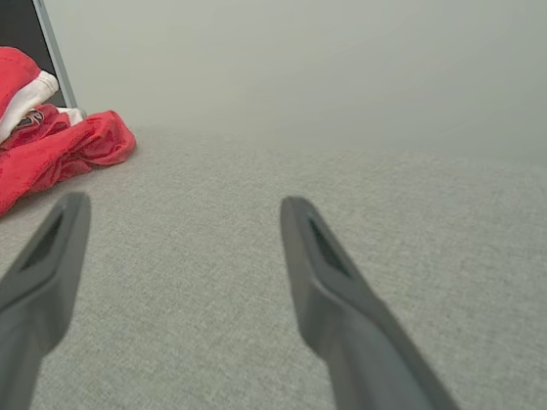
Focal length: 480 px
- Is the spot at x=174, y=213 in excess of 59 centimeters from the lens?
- no
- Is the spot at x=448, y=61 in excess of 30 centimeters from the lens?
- yes
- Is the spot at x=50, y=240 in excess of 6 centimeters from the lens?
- yes
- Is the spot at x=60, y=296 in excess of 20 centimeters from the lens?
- no
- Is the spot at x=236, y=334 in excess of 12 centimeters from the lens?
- yes
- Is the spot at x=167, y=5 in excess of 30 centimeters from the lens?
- yes
